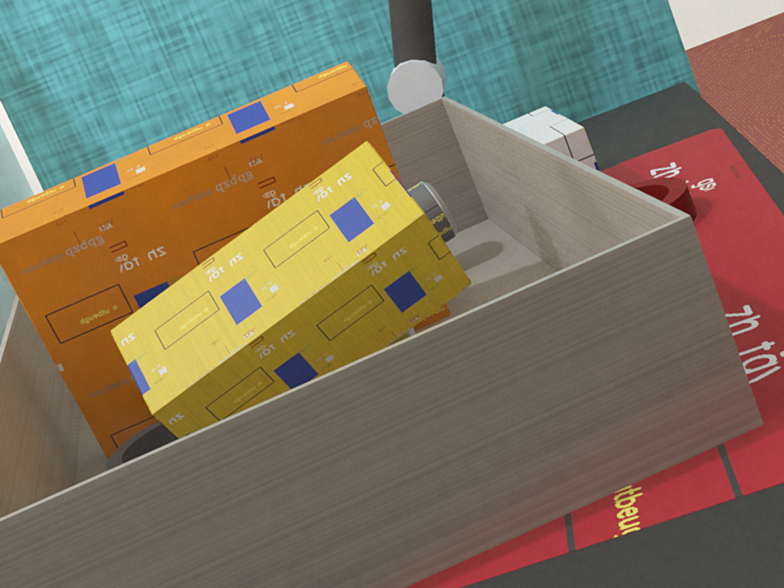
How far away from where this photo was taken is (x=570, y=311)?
753 millimetres

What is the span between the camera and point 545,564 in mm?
737

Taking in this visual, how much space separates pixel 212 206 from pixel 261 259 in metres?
0.204

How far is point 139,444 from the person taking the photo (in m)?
1.071

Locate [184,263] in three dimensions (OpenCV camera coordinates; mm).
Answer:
(-146, -21, 1064)

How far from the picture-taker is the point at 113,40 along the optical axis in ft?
5.143

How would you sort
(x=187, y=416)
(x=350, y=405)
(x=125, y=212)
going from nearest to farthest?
(x=350, y=405) < (x=187, y=416) < (x=125, y=212)

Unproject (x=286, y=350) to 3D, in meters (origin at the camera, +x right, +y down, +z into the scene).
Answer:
(-0.059, 0.031, 0.844)

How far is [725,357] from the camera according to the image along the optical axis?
77.3cm

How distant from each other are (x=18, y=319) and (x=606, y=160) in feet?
1.821

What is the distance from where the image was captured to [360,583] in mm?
766

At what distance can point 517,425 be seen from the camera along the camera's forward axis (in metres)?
0.762

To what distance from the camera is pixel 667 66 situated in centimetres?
157.0

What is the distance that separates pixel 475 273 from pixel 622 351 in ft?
1.508

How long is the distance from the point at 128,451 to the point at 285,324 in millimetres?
278

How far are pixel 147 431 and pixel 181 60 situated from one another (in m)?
0.602

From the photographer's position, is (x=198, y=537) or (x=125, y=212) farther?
(x=125, y=212)

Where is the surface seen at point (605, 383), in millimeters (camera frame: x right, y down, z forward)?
(108, 45, 765)

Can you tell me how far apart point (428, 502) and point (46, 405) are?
0.468 m

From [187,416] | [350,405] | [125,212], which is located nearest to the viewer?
[350,405]

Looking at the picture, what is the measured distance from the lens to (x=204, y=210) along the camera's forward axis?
1050 millimetres

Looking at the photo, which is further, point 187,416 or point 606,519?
point 187,416
